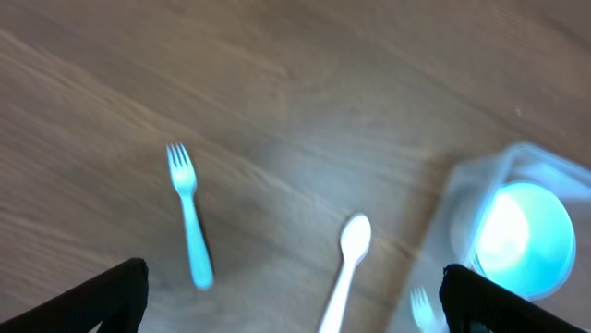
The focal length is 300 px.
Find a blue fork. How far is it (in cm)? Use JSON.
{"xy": [183, 175], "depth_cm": 33.5}
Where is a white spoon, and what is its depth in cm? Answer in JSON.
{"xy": [355, 236], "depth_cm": 35.5}
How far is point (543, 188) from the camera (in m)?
0.34
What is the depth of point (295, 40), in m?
0.37
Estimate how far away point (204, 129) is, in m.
0.35
